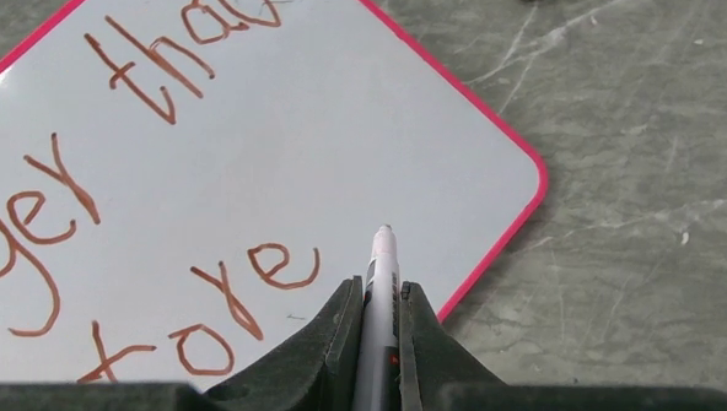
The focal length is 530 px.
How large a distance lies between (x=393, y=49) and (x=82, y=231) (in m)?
0.22

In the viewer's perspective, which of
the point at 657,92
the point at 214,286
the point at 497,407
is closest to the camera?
the point at 497,407

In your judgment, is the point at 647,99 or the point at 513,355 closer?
the point at 513,355

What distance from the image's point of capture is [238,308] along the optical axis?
1.050 ft

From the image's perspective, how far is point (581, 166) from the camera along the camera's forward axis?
0.36m

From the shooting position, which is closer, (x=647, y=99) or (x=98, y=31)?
(x=98, y=31)

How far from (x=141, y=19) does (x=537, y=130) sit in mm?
274

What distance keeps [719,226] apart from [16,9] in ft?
2.52

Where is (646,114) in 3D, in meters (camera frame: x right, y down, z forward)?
(0.200, -0.064, 0.364)

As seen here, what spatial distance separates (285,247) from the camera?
327 millimetres

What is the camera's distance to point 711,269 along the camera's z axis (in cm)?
31.2

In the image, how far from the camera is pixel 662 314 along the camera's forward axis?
1.020ft

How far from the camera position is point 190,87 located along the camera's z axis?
0.34 m

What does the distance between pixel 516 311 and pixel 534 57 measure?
0.20 meters

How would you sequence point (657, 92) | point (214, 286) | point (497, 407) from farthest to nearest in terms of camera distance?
point (657, 92) → point (214, 286) → point (497, 407)

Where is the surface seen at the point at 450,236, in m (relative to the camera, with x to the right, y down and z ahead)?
(0.056, 0.020, 0.338)

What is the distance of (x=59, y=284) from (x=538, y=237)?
0.971 ft

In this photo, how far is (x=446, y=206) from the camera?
340mm

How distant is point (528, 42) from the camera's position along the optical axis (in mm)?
418

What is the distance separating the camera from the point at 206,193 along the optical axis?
1.076ft

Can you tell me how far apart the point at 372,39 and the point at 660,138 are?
0.21 m

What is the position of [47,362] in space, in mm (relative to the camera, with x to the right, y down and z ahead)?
(-177, 88, 307)

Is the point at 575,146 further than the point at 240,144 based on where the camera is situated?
Yes
